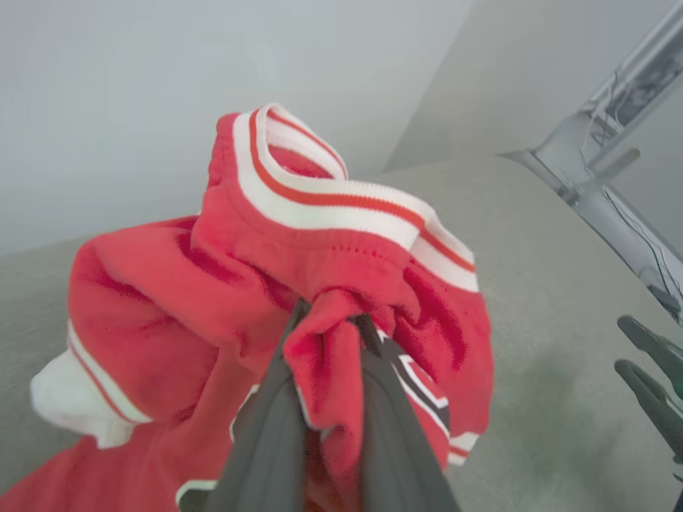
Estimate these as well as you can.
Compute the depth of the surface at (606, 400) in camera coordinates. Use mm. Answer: The camera is 400 mm from the surface at (606, 400).
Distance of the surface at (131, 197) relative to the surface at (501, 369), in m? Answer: approx 0.496 m
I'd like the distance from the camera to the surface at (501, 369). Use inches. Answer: Somewhere near 14.1 in.
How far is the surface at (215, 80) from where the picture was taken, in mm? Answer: Somewhere near 380 mm.
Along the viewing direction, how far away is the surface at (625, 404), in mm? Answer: Somewhere near 407 mm.
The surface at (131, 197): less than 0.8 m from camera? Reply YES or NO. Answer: YES
